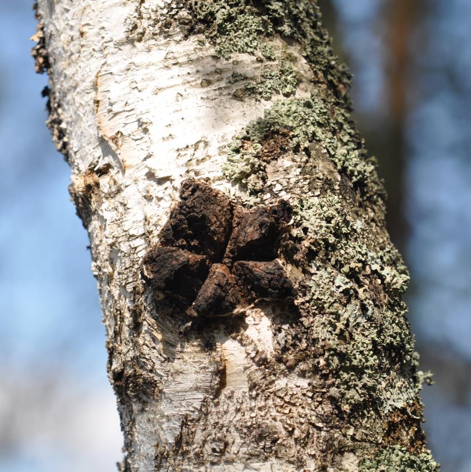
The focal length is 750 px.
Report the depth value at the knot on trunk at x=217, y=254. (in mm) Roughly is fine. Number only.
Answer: 403
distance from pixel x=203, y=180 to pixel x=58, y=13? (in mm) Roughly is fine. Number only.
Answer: 175
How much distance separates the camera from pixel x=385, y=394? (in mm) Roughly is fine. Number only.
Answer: 396
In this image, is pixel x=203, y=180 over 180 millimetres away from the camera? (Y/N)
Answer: Y
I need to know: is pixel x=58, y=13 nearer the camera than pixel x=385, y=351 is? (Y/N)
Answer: N
